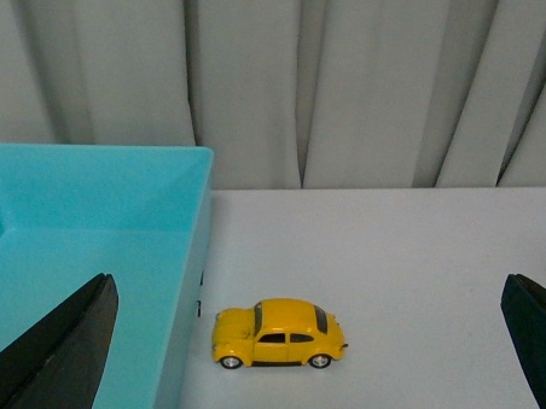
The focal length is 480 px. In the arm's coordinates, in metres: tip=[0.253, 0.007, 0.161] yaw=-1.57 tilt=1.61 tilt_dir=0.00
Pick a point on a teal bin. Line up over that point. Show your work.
Teal bin: pixel (77, 151)
Spot straight below the gripper: below the image
Gap right in the image ≈ -0.175 m
Gap up in the image ≈ 0.337 m
Image right, in the arm's axes = (cos(yaw), sin(yaw)) = (cos(-1.57), sin(-1.57)) = (0.001, -1.000)
Image up, in the arm's axes = (-sin(yaw), cos(yaw)) = (1.000, 0.001)
Move = gap right × image right + gap up × image up = -0.175 × (0.001, -1.000) + 0.337 × (1.000, 0.001) = (0.337, 0.175) m
Target = tip + move = (0.253, 0.007) + (0.337, 0.175) = (0.590, 0.182) m
Length of the move = √(0.337² + 0.175²) = 0.380 m
Lined up before the move (within 0.02 m)? 0.380 ≥ 0.02, so no
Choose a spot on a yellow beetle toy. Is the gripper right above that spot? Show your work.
Yellow beetle toy: pixel (279, 332)
Spot straight below the gripper: below the image
Gap right in the image ≈ 0.012 m
Gap up in the image ≈ 0.180 m
Image right, in the arm's axes = (cos(yaw), sin(yaw)) = (cos(-1.57), sin(-1.57)) = (0.001, -1.000)
Image up, in the arm's axes = (-sin(yaw), cos(yaw)) = (1.000, 0.001)
Move = gap right × image right + gap up × image up = 0.012 × (0.001, -1.000) + 0.180 × (1.000, 0.001) = (0.180, -0.012) m
Target = tip + move = (0.253, 0.007) + (0.180, -0.012) = (0.433, -0.005) m
Length of the move = √(0.180² + (-0.012)²) = 0.180 m
Lined up (within 0.02 m)? 0.180 ≥ 0.02, so no
